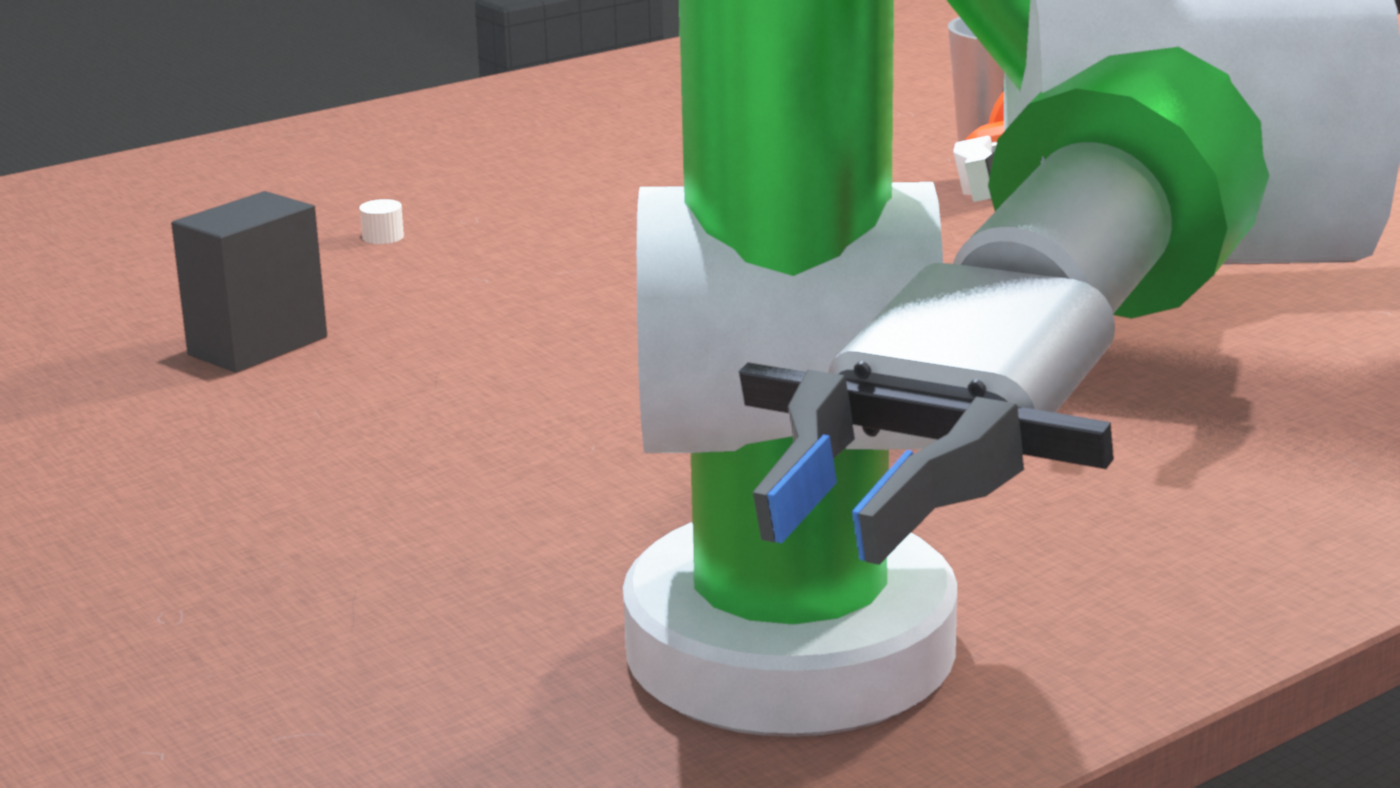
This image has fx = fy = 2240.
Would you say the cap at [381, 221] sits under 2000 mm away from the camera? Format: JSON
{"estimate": true}
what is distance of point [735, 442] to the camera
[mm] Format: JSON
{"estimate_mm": 825}
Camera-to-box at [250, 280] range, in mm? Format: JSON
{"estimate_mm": 1171}
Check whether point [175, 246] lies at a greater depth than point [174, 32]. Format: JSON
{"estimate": false}
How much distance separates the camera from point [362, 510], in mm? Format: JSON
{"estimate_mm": 1028}
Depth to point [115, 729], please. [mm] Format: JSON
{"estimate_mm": 860}
